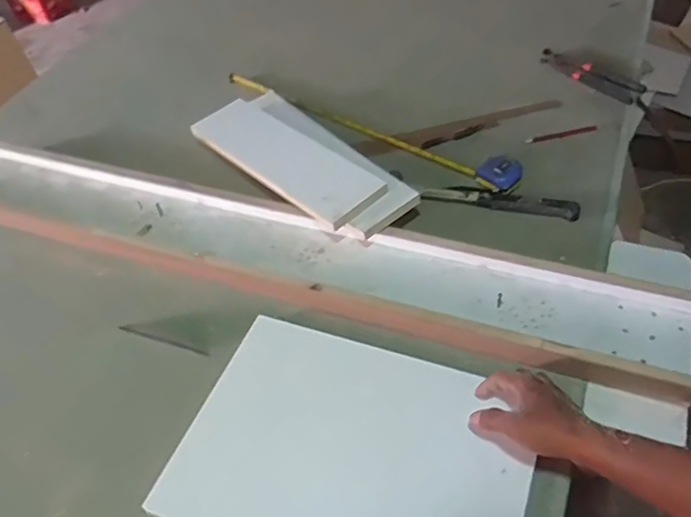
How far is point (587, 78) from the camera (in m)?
1.16
